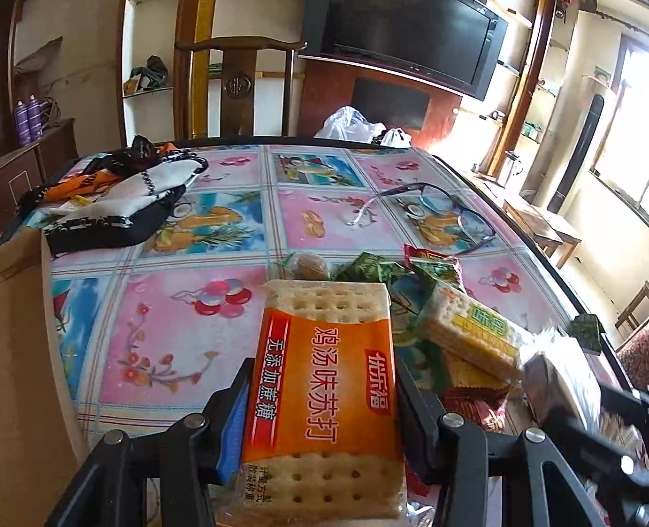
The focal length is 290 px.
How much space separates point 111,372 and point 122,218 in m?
0.153

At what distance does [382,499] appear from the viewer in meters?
0.067

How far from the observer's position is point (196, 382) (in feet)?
0.523

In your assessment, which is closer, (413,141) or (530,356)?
(530,356)

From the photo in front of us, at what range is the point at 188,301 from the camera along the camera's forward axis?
207 millimetres

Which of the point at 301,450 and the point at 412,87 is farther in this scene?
the point at 412,87

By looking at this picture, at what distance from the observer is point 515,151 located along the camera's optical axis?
1.876 metres

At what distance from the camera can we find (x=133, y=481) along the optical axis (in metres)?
0.049

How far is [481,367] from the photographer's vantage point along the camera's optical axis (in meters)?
0.169

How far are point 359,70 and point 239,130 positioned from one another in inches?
33.62

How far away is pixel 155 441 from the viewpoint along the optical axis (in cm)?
6.5

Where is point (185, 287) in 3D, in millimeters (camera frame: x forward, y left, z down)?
(217, 114, 18)

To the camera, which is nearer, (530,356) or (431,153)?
(530,356)

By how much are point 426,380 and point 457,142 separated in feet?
6.868

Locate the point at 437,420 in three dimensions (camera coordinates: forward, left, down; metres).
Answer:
(0.075, -0.035, 0.048)

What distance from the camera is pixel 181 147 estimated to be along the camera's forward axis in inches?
18.16

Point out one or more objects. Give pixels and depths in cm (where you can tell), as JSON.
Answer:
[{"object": "folded cloth", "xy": [123, 207], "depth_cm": 23.5}, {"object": "flowered tablecloth", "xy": [175, 329], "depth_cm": 18.5}, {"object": "orange soda cracker packet", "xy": [325, 395], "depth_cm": 9.4}, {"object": "cardboard box", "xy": [1, 357]}, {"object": "yellow-green cracker packet", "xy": [470, 334], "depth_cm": 17.3}]

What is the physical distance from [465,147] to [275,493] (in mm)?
2280
